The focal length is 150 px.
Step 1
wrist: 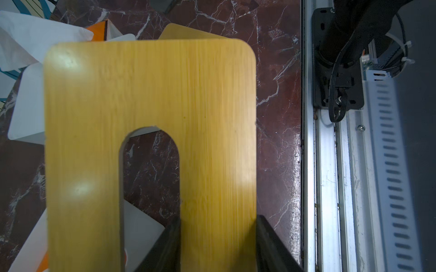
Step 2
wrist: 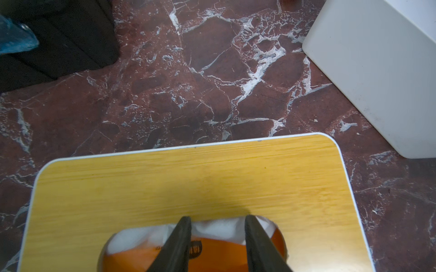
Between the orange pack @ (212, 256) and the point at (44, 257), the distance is ten centimetres.
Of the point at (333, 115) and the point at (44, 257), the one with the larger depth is the point at (333, 115).
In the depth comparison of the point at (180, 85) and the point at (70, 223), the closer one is the point at (70, 223).
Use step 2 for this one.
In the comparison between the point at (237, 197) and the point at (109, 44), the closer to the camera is the point at (237, 197).
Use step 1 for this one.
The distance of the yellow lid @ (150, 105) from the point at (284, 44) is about thirty-two centimetres.
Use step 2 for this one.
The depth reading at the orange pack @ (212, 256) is ten centimetres.
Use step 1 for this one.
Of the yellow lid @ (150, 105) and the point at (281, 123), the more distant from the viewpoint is the point at (281, 123).
